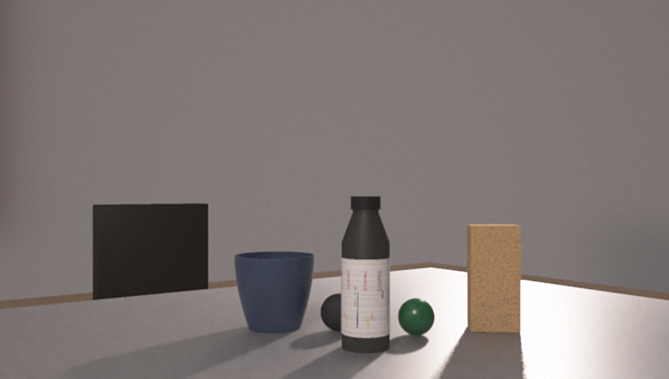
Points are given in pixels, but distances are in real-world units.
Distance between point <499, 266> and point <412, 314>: 11 cm
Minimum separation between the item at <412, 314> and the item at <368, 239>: 3 cm
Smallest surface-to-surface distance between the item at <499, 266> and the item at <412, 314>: 4 cm
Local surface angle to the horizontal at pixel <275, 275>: 85 deg
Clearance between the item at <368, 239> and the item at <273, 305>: 7 cm
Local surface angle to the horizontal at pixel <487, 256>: 90 deg
